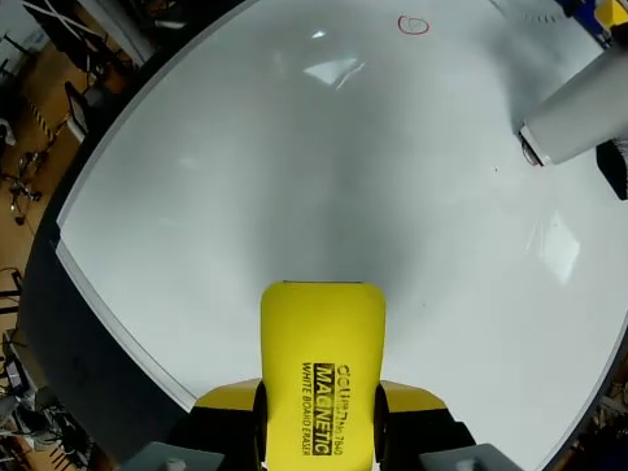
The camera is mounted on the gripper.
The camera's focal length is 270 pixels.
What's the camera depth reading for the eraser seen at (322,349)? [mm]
89 millimeters or so.

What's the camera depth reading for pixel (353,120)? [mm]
185 millimeters or so.

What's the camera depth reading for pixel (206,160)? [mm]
186 millimeters or so.

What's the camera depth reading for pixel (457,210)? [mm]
174 millimeters or so.

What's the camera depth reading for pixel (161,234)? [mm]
181 millimeters or so.

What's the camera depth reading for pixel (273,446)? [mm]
80 millimeters or so.

